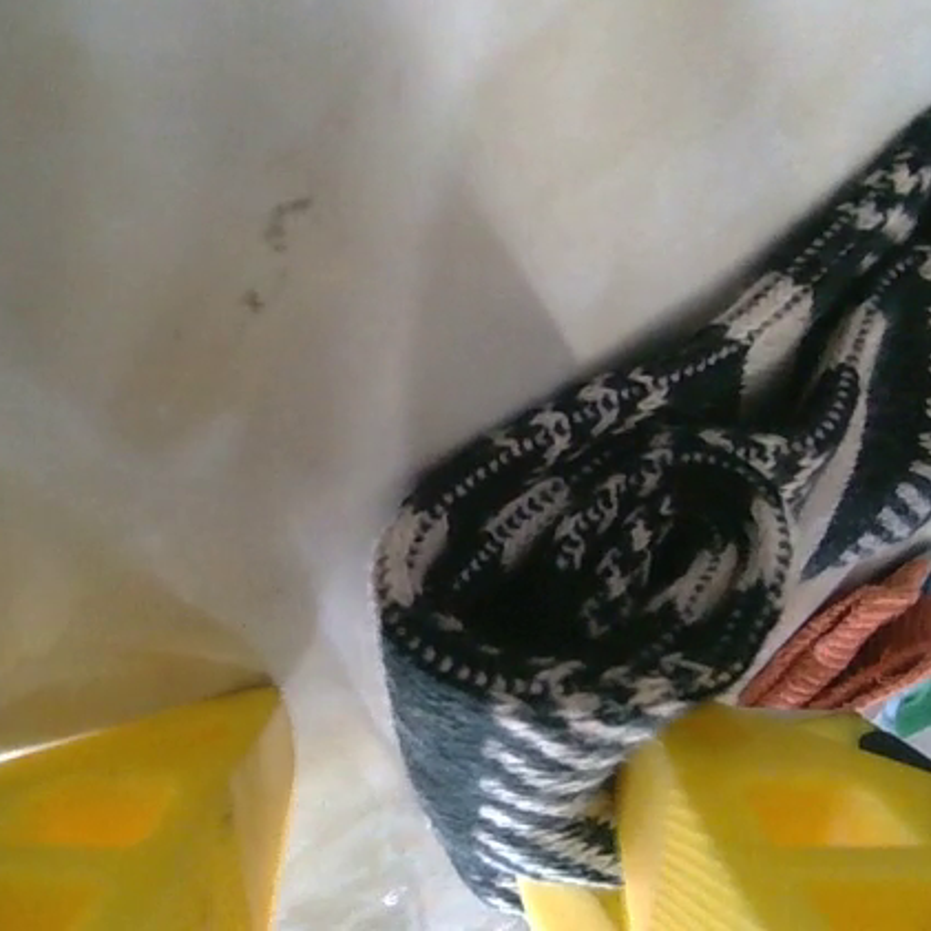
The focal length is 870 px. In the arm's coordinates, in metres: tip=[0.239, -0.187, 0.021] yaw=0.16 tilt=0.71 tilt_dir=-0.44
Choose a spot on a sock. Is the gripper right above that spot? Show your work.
Sock: at (587, 571)
Spot straight below the gripper: (450, 725)
Error right in the image ≈ 0.012 m
Error up in the image ≈ 0.025 m
Image right, in the arm's axes = (cos(yaw), sin(yaw)) = (cos(0.16), sin(0.16)) = (0.987, 0.159)
Image up, in the arm's axes = (-sin(yaw), cos(yaw)) = (-0.159, 0.987)
Move = error right * image right + error up * image up = 0.012 * (0.987, 0.159) + 0.025 * (-0.159, 0.987) = (0.008, 0.027) m
New position = tip + move = (0.239, -0.187) + (0.008, 0.027) = (0.247, -0.160) m
Distance to move = sqrt(0.008^2 + 0.027^2) = 0.028 m
Lined up (within 0.02 m)? 0.028 >= 0.02, so no
